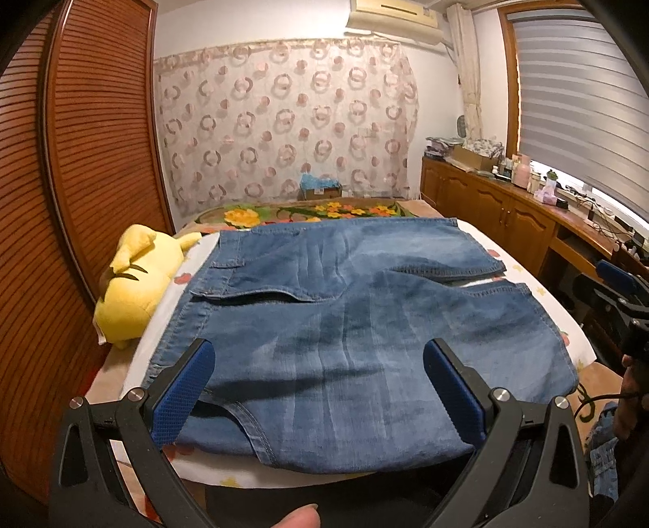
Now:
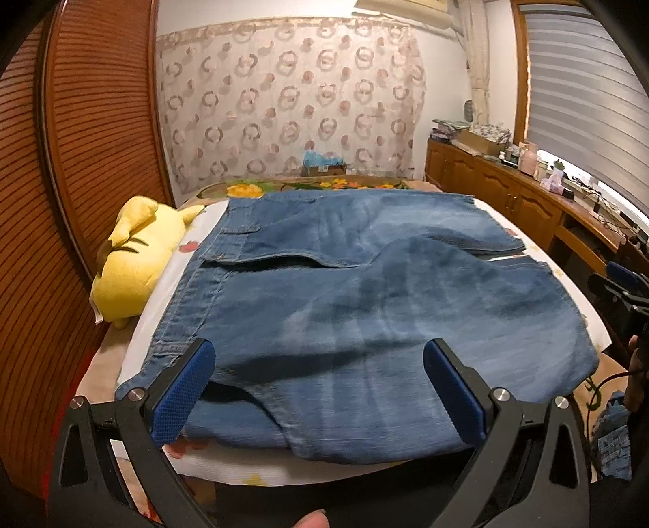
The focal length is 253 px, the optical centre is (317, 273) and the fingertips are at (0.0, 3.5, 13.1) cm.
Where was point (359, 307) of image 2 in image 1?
[321, 339]
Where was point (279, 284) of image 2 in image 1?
[255, 319]
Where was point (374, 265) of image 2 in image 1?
[338, 301]
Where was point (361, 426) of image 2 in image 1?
[315, 441]
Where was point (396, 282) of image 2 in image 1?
[359, 315]
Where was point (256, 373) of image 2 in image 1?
[232, 394]
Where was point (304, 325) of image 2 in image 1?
[270, 356]
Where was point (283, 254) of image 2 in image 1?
[261, 290]
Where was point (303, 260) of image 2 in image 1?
[279, 295]
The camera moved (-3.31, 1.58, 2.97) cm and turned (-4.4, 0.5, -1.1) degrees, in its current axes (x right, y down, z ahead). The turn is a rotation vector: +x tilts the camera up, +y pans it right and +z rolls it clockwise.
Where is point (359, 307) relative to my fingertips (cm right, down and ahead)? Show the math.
Match in image 1: (321, 339)
Lens distortion: small
Without the rotation = (321, 339) rotated by (4.4, -0.5, 1.1) degrees = (318, 319)
Parallax in x = 318 - 359 = -41 px
Pixels from centre = 318 - 317 = 1 px
Depth = (focal length * move right - pixels from centre * move ahead) / parallax = (253 * (-3.31) - 1 * 2.97) / (-41) = (-837.43 - 2.97) / (-41) = -840.4 / (-41) = 20.5 cm
Right of the camera = (x - centre x) * depth / focal length = (359 - 317) * 20.5 / 253 = 3.4 cm
Down from the camera = (y - centre y) * depth / focal length = (307 - 273) * 20.5 / 253 = 2.8 cm
From the fingertips = (right, down, depth) - fingertips = (3.4, 2.8, 20.5) - (0.0, 3.5, 13.1) = (3.4, -0.7, 7.4) cm
Between the fingers? no
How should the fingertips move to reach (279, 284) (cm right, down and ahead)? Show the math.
Match in image 1: (255, 319)
Lens distortion: too large to triangulate
Estimated depth: about 23.5 cm
Right of the camera = (x - centre x) * depth / focal length = (279 - 317) * 23.5 / 253 = -3.5 cm
Down from the camera = (y - centre y) * depth / focal length = (284 - 273) * 23.5 / 253 = 1.0 cm
From the fingertips = (right, down, depth) - fingertips = (-3.5, 1.0, 23.5) - (0.0, 3.5, 13.1) = (-3.5, -2.5, 10.4) cm
Between the fingers? no
